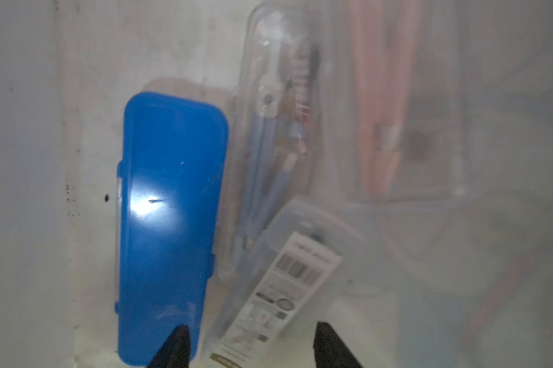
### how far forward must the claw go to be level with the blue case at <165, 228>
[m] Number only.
0.050

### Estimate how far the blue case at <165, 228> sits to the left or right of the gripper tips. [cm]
left: 4.2

